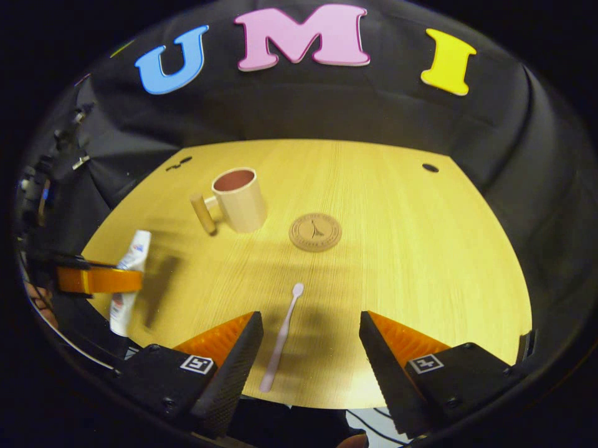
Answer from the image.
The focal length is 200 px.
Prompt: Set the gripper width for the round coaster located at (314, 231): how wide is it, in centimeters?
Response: 9.0 cm.

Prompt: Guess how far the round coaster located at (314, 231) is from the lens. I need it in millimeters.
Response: 340 mm.

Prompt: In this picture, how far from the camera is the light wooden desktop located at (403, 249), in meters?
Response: 0.300 m.

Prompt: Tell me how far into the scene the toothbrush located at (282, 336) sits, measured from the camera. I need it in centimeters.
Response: 21.7 cm.

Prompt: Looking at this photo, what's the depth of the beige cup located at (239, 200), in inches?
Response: 11.7 in.

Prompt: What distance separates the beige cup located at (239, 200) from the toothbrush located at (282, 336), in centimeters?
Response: 23.2 cm.

